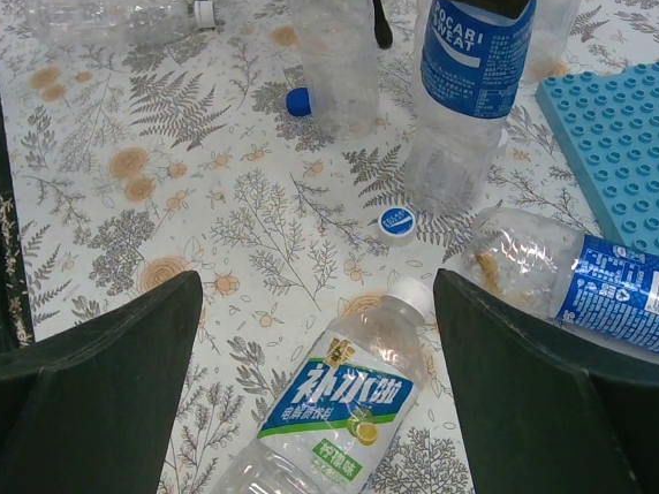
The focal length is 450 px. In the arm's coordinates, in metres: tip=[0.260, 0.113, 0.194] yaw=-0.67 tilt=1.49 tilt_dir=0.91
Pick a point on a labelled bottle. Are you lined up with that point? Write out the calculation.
Labelled bottle: pixel (327, 431)
Where the gripper would land, going straight down: (343, 382)
Offset right in the image ≈ -0.009 m
Offset up in the image ≈ -0.025 m
Image right, in the arm's axes = (cos(yaw), sin(yaw)) = (cos(-0.67), sin(-0.67)) = (0.784, -0.621)
Image up, in the arm's axes = (-sin(yaw), cos(yaw)) = (0.621, 0.784)
Move = offset right × image right + offset up × image up = -0.009 × (0.784, -0.621) + (-0.025) × (0.621, 0.784) = (-0.023, -0.014) m
Goal = tip + move = (0.260, 0.113) + (-0.023, -0.014) = (0.237, 0.099) m
Distance to move = √((-0.023)² + (-0.014)²) = 0.027 m
Lined up (within 0.02 m)? 0.027 ≥ 0.02, so no
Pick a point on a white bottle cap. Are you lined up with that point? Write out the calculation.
White bottle cap: pixel (396, 222)
Where the gripper would land, going straight down: (343, 382)
Offset right in the image ≈ 0.042 m
Offset up in the image ≈ 0.134 m
Image right, in the arm's axes = (cos(yaw), sin(yaw)) = (cos(-0.67), sin(-0.67)) = (0.784, -0.621)
Image up, in the arm's axes = (-sin(yaw), cos(yaw)) = (0.621, 0.784)
Move = offset right × image right + offset up × image up = 0.042 × (0.784, -0.621) + 0.134 × (0.621, 0.784) = (0.116, 0.079) m
Goal = tip + move = (0.260, 0.113) + (0.116, 0.079) = (0.376, 0.192) m
Distance to move = √(0.116² + 0.079²) = 0.140 m
Lined up (within 0.02 m)? 0.140 ≥ 0.02, so no
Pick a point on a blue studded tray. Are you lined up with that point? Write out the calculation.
Blue studded tray: pixel (622, 124)
Where the gripper would land, going straight down: (343, 382)
Offset right in the image ≈ 0.234 m
Offset up in the image ≈ 0.210 m
Image right, in the arm's axes = (cos(yaw), sin(yaw)) = (cos(-0.67), sin(-0.67)) = (0.784, -0.621)
Image up, in the arm's axes = (-sin(yaw), cos(yaw)) = (0.621, 0.784)
Move = offset right × image right + offset up × image up = 0.234 × (0.784, -0.621) + 0.210 × (0.621, 0.784) = (0.314, 0.019) m
Goal = tip + move = (0.260, 0.113) + (0.314, 0.019) = (0.574, 0.132) m
Distance to move = √(0.314² + 0.019²) = 0.315 m
Lined up (within 0.02 m)? 0.315 ≥ 0.02, so no
